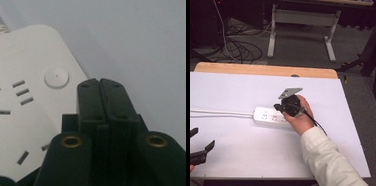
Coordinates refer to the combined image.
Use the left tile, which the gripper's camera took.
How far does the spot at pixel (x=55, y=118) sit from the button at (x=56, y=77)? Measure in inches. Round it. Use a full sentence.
The button at (x=56, y=77) and the spot at pixel (x=55, y=118) sit about 1 inch from each other.
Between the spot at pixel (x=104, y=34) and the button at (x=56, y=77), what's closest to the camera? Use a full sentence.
When the spot at pixel (x=104, y=34) and the button at (x=56, y=77) are compared by distance to the camera, the closer is the button at (x=56, y=77).
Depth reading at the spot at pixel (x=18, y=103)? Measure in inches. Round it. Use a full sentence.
In camera coordinates, the spot at pixel (x=18, y=103) has a depth of 6 inches.
